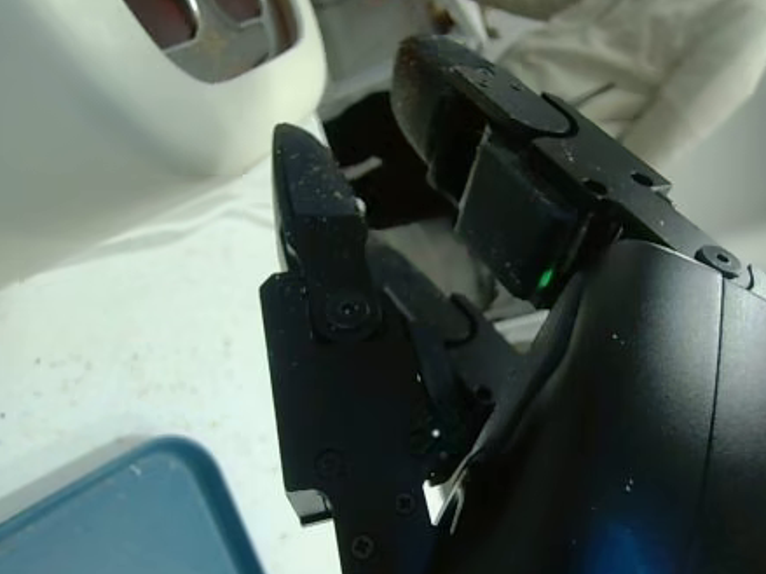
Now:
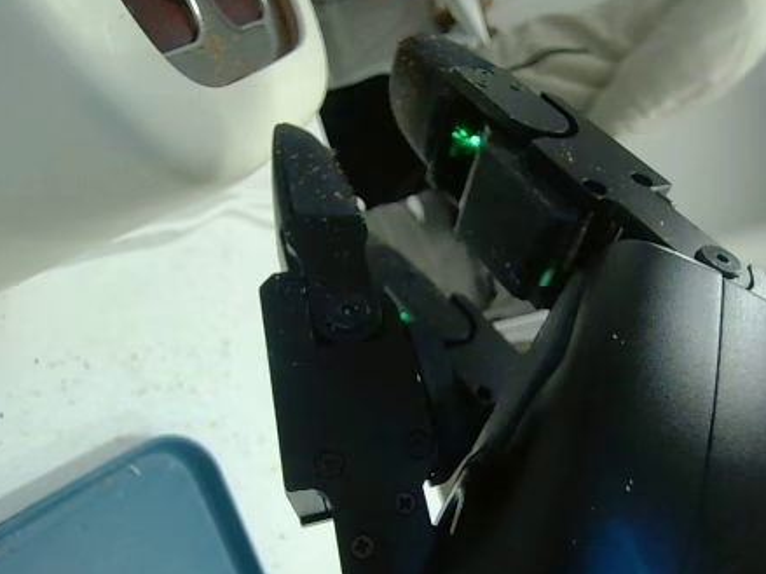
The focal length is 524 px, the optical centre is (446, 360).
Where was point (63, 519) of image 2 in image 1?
[64, 519]
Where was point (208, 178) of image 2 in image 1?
[206, 175]
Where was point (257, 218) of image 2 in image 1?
[258, 219]
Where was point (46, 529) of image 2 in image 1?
[46, 529]
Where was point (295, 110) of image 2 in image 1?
[294, 109]
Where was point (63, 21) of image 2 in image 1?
[62, 17]
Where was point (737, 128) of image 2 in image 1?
[737, 128]
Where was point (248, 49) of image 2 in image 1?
[246, 46]
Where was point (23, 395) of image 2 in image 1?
[23, 395]
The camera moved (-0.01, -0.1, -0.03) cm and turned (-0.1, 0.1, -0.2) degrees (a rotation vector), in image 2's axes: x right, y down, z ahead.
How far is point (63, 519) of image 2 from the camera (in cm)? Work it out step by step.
Same point in image 1: (64, 519)
Lens distortion: small
With the camera's turn undone = (64, 519) rotated by (0.1, -0.1, 0.2) degrees = (62, 517)
Parallax in y = 517 − 519 = -2 px, too small to triangulate
Depth ≈ 20.6 cm
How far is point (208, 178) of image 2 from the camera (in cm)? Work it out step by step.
Same point in image 1: (206, 175)
Lens distortion: small
With the camera's turn undone = (206, 175) rotated by (0.1, -0.1, 0.2) degrees = (205, 173)
Parallax in y = 173 − 178 = -5 px, too small to triangulate
Depth ≈ 10.7 cm
